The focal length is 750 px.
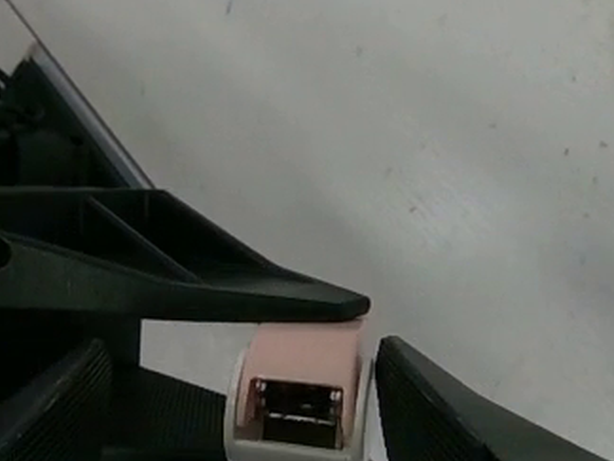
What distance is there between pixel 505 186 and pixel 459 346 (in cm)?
7.9

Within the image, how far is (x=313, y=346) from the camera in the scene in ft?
0.50

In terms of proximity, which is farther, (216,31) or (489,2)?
(216,31)

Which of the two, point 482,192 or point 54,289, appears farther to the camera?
point 482,192

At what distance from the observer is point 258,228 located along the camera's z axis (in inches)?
16.90

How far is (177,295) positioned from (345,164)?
25.7 centimetres

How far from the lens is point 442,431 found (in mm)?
100

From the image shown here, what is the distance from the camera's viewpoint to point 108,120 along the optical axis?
499 mm

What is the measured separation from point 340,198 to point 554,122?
114 millimetres

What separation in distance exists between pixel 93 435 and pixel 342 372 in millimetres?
49

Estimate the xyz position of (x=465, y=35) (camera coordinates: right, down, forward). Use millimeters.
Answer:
(77, -95, 373)

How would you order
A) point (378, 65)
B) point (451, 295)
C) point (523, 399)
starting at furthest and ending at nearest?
point (378, 65) > point (451, 295) > point (523, 399)

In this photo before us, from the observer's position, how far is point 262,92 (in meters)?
0.43

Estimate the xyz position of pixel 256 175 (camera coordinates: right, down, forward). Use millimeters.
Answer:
(-30, -32, 433)

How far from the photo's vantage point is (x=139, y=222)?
191 mm

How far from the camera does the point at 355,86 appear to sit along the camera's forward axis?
1.323 feet

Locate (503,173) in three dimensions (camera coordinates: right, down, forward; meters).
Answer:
(0.092, -0.027, 0.359)

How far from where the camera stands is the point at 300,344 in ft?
0.50

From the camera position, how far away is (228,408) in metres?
0.15

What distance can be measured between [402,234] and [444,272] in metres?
0.03

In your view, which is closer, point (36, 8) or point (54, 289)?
point (54, 289)

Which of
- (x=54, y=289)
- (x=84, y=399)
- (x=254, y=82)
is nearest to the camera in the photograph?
(x=84, y=399)

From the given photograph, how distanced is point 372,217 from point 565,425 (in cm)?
13.5
